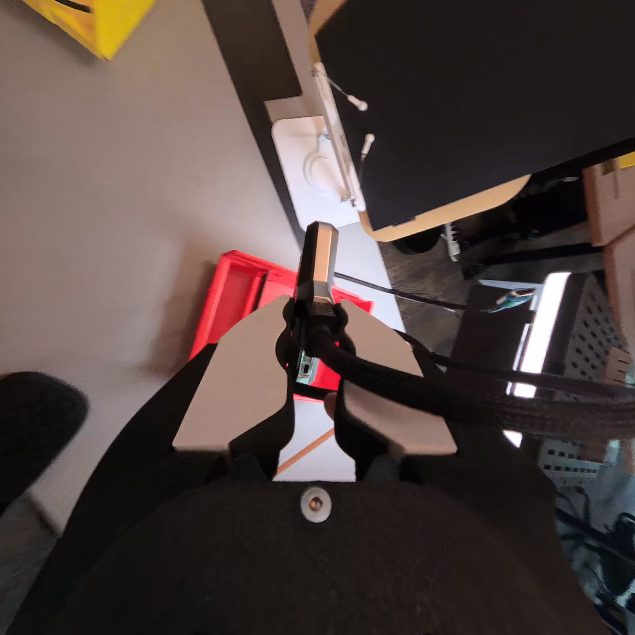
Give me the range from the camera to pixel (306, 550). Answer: Roughly 4 centimetres from the viewpoint.
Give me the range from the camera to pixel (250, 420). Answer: Roughly 7 centimetres from the viewpoint.
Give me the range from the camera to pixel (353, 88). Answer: Roughly 38 centimetres from the viewpoint.
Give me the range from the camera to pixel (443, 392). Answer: Roughly 7 centimetres from the viewpoint.
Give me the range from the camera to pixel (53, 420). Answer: Roughly 40 centimetres from the viewpoint.
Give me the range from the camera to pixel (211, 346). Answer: Roughly 9 centimetres from the viewpoint.
